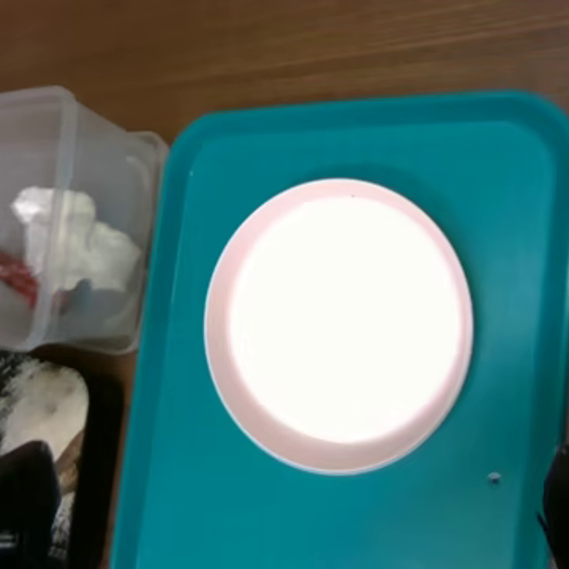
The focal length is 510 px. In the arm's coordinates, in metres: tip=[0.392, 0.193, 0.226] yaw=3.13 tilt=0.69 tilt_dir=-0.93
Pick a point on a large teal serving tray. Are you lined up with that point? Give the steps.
Large teal serving tray: pixel (478, 152)
Where the gripper would land, going straight down: (478, 379)
Error right in the picture ≈ 0.003 m
Error up in the picture ≈ 0.138 m
Picture right, in the arm's axes = (cos(yaw), sin(yaw)) = (cos(3.13), sin(3.13)) = (-1.000, 0.012)
Picture up, in the arm's axes = (-sin(yaw), cos(yaw)) = (-0.012, -1.000)
Move = error right × picture right + error up × picture up = 0.003 × (-1.000, 0.012) + 0.138 × (-0.012, -1.000) = (-0.005, -0.138) m
Target = tip + move = (0.392, 0.193) + (-0.005, -0.138) = (0.387, 0.055) m
Distance to move = √((-0.005)² + (-0.138)²) = 0.138 m
Lined up (within 0.02 m)? 0.138 ≥ 0.02, so no
